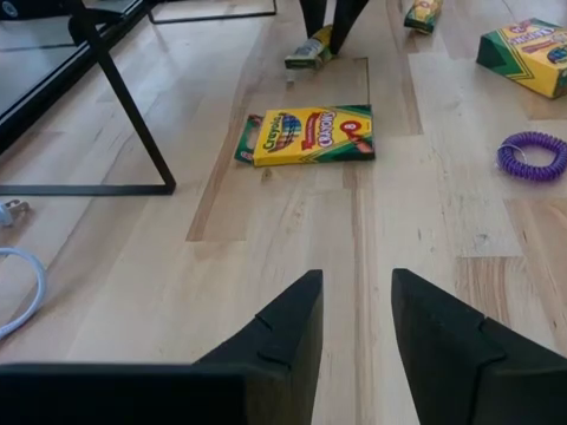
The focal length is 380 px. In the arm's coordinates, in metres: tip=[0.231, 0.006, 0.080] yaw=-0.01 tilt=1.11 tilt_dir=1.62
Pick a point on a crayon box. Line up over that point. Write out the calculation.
Crayon box: at (306, 133)
Where the gripper would land: (371, 399)
Error right in the picture ≈ -0.037 m
Error up in the picture ≈ 0.210 m
Picture right, in the arm's axes = (cos(yaw), sin(yaw)) = (cos(-0.01), sin(-0.01)) = (1.000, -0.010)
Picture up, in the arm's axes = (-sin(yaw), cos(yaw)) = (0.010, 1.000)
Move = error right · picture right + error up · picture up = -0.037 · (1.000, -0.010) + 0.210 · (0.010, 1.000) = (-0.035, 0.210) m
New position = tip + move = (0.231, 0.006) + (-0.035, 0.210) = (0.196, 0.216) m
Length of the move = √((-0.035)² + 0.210²) = 0.213 m
Already lined up (within 0.02 m)? 0.213 ≥ 0.02, so no
